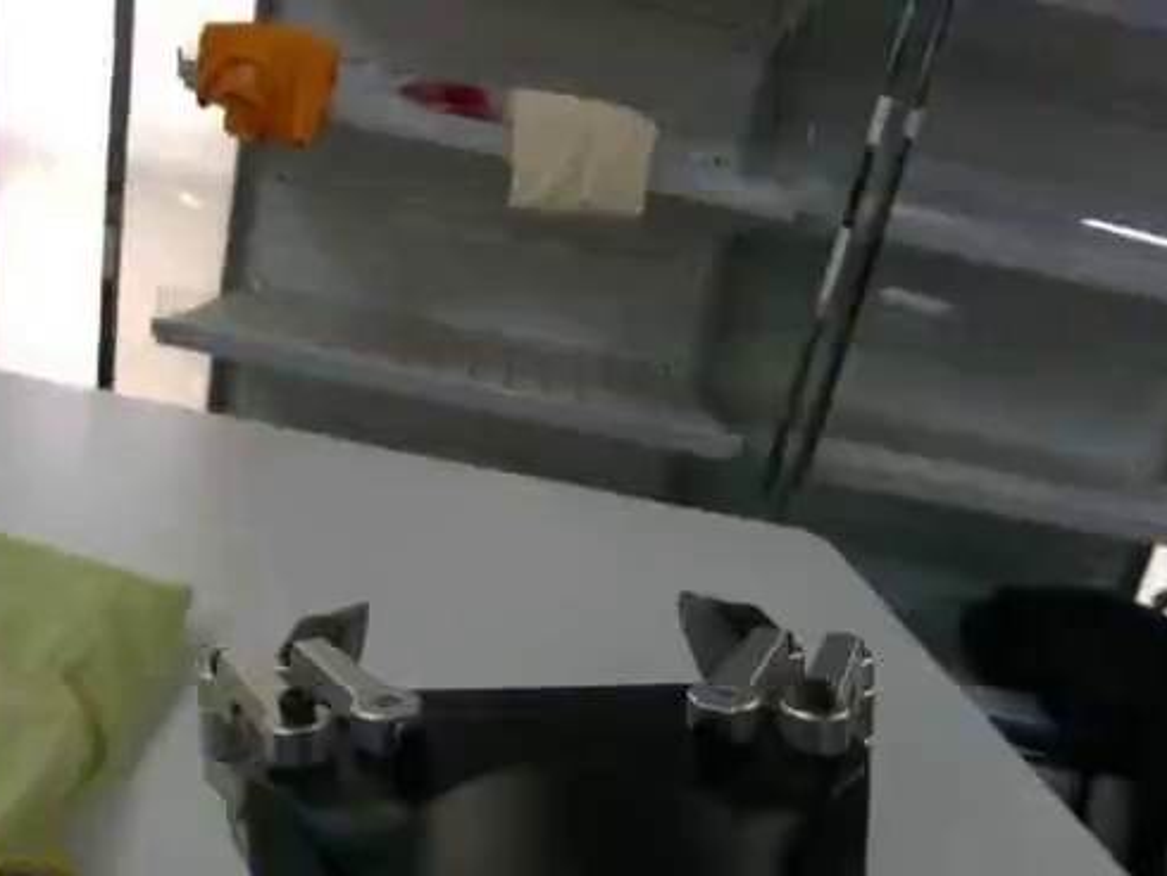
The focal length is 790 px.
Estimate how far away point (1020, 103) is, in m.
1.273
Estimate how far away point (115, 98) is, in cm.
98.0
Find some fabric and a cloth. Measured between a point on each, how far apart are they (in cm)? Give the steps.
Fabric: at (584, 141), depth ~ 107.4 cm
Cloth: at (267, 67), depth ~ 104.3 cm
Gap in the image plane ~ 43.3 cm
Depth gap = 107.4 - 104.3 = 3.1 cm
Distance = sqrt(gap in the image plane**2 + depth gap**2) = sqrt(43.3**2 + 3.1**2) = 43.4 cm
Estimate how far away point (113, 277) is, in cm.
104.3
